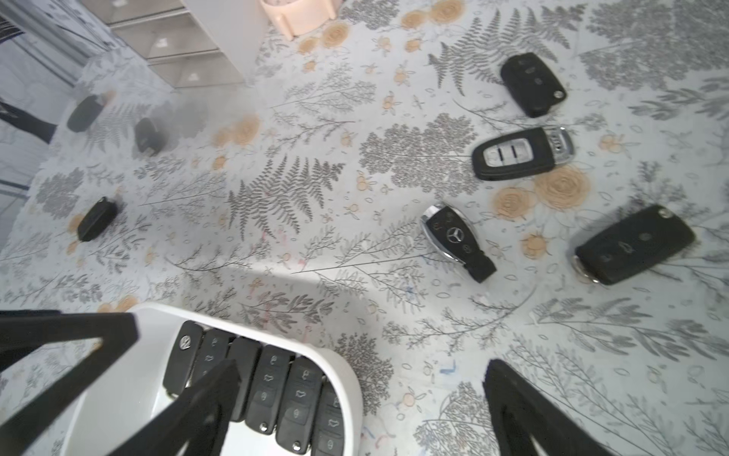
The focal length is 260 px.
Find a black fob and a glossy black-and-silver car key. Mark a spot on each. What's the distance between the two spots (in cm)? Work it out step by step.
Black fob: pixel (532, 84), depth ≈ 23.4 cm
Glossy black-and-silver car key: pixel (449, 231), depth ≈ 22.0 cm
Offset across the image ≈ 15.0 cm
Depth offset = 23.4 - 22.0 = 1.4 cm
Total distance = √(offset across the image² + depth offset²) = √(15.0² + 1.4²) = 15.1 cm
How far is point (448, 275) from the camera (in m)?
0.23
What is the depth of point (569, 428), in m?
0.06
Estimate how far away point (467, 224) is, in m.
0.22
